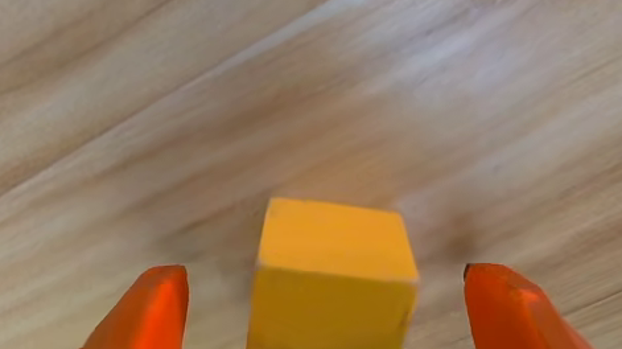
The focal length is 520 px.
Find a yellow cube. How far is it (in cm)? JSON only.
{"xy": [337, 274], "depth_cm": 11.5}
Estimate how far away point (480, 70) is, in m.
0.132
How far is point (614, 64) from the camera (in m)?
0.131
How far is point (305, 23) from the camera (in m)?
0.127
